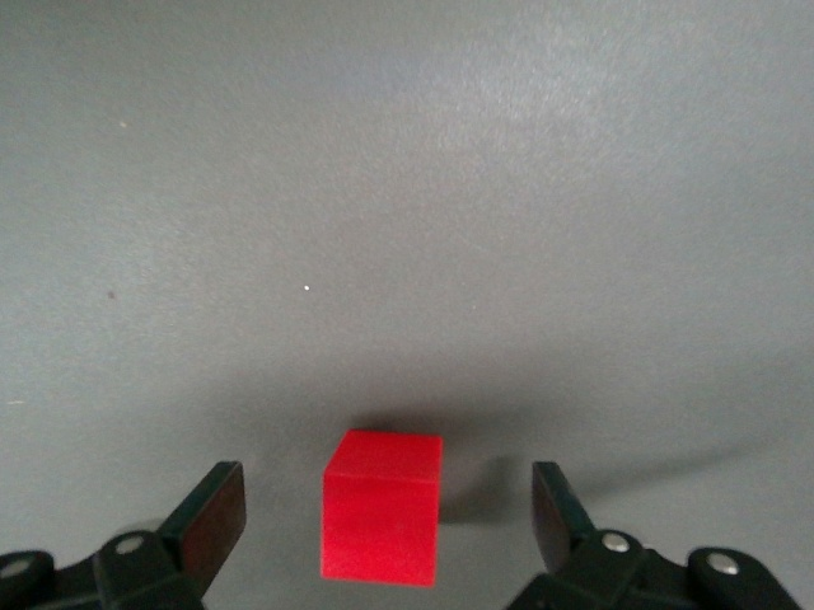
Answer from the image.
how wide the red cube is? 3.4cm
